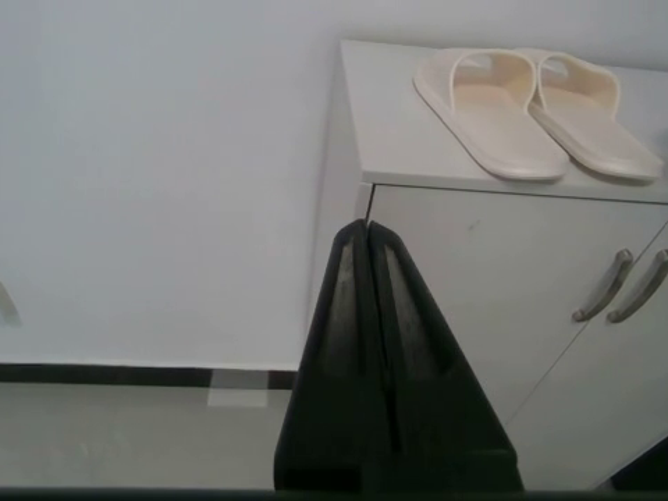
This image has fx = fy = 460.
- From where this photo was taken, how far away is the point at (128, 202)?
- 55.1 centimeters
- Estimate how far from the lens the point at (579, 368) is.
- 43.4 centimeters
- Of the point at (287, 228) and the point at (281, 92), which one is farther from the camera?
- the point at (287, 228)
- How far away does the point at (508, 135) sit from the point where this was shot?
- 29.7 centimeters
